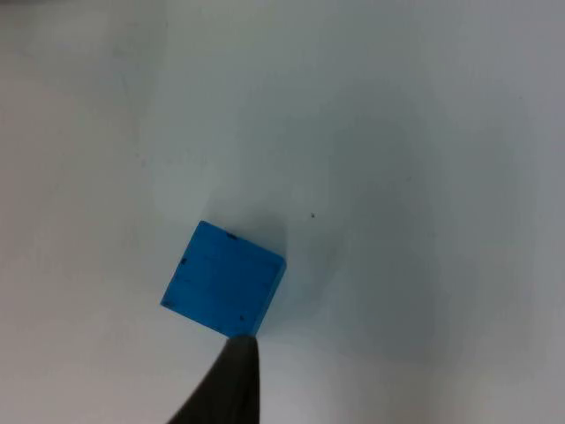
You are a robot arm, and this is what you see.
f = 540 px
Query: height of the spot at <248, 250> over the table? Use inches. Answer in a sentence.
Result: Its height is 1.9 in.
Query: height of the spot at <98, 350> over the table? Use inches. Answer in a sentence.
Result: Its height is 0.0 in.
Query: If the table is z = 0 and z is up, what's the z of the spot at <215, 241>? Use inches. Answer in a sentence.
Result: It's 2.0 in up.
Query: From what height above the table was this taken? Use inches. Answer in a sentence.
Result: The camera is at 13.0 in.
